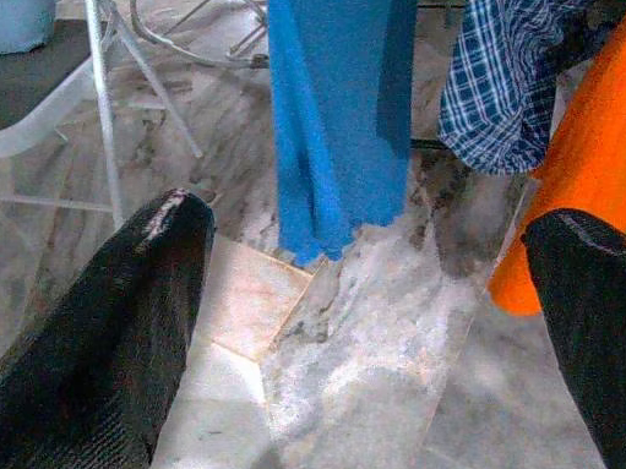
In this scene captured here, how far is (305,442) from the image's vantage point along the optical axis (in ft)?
2.631

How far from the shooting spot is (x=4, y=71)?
0.884m

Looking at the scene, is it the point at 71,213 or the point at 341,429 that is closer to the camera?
the point at 341,429

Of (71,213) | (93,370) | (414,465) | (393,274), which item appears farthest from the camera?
(71,213)

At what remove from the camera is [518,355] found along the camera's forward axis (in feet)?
2.746

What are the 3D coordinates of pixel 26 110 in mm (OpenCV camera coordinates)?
(-456, -197, 791)

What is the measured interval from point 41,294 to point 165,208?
1098mm

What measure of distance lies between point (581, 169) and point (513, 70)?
13.3 centimetres

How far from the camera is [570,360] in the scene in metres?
0.087

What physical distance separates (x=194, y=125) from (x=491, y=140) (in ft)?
3.271

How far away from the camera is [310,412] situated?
0.826 m

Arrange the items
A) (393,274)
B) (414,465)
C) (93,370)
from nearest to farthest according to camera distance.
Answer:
(93,370)
(414,465)
(393,274)

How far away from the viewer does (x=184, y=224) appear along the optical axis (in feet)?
0.283

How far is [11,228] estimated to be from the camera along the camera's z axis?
115.6cm

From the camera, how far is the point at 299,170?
0.602 meters

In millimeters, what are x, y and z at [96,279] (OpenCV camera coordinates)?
(-30, 6, 69)

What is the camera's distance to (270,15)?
1.562 feet

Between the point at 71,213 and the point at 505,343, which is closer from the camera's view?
the point at 505,343

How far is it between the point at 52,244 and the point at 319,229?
729mm

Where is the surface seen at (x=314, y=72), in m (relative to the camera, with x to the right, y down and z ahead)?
(0.001, -0.179, 0.541)

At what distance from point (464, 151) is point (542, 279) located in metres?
0.420

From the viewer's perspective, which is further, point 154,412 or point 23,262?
point 23,262

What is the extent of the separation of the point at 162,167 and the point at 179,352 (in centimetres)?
121.6
